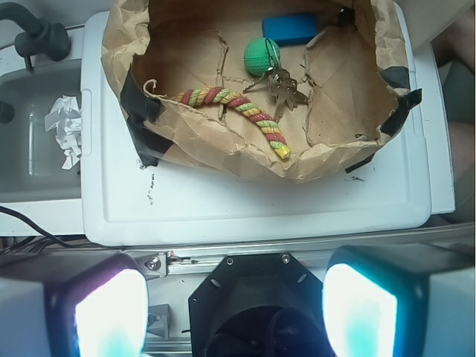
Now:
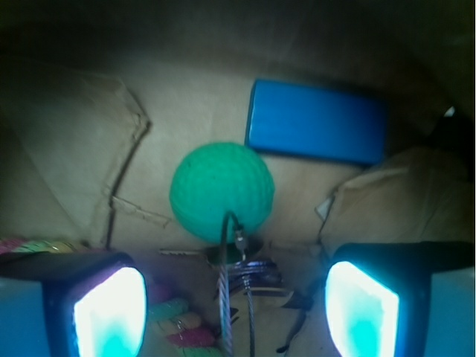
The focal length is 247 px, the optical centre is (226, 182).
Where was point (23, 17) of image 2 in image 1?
[173, 17]
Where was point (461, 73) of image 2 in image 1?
out of view
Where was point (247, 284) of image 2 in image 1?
[278, 79]
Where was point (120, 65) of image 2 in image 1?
[211, 29]
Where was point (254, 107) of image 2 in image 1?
[264, 28]
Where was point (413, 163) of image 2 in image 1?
[334, 35]
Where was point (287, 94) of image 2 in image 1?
[275, 21]
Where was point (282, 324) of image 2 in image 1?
[300, 114]
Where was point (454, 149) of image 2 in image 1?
[348, 22]
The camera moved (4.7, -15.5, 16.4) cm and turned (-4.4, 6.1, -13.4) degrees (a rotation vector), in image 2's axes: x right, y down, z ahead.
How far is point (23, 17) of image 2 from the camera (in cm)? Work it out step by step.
Match in image 1: (173, 17)
Lens distortion: too large to triangulate
Depth by eye ~ 9.2 cm
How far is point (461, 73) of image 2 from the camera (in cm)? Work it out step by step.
Match in image 1: out of view, so can't triangulate
Depth by eye ~ 6.3 cm
